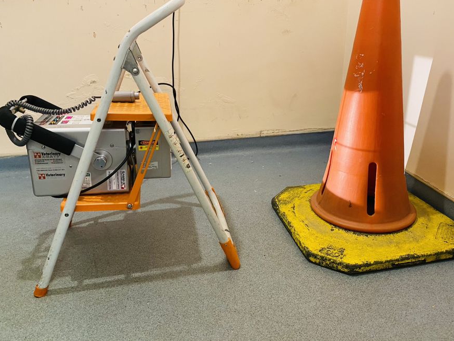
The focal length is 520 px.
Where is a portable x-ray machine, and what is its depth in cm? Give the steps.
Location: (110, 144)
Edges: (33, 184), (175, 119)
Size in the image = √((175 − 33)² + (184 − 119)²) = 156 px
Real size ≈ 37.8 cm
Distance from the camera = focal length × real size ÷ size in the image = 520 × 37.8 ÷ 156 = 126.0 cm
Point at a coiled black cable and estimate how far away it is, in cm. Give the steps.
Location: (50, 111)
Edges: (6, 105), (95, 99)
Size in the image = √((95 − 6)² + (105 − 99)²) = 89 px
Real size ≈ 23.0 cm
Distance from the camera = focal length × real size ÷ size in the image = 520 × 23.0 ÷ 89 = 134.4 cm
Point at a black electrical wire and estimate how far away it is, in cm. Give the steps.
Location: (107, 177)
Edges: (56, 197), (132, 150)
Size in the image = √((132 − 56)² + (197 − 150)²) = 89 px
Real size ≈ 22.0 cm
Distance from the camera = focal length × real size ÷ size in the image = 520 × 22.0 ÷ 89 = 128.5 cm
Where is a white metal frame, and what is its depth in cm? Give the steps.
Location: (161, 121)
Edges: (42, 295), (167, 2)
Size in the image = √((167 − 42)² + (295 − 2)²) = 319 px
Real size ≈ 74.6 cm
Distance from the camera = focal length × real size ÷ size in the image = 520 × 74.6 ÷ 319 = 121.6 cm
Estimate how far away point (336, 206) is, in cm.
150.5
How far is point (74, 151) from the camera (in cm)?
124.6
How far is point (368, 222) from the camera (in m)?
1.47
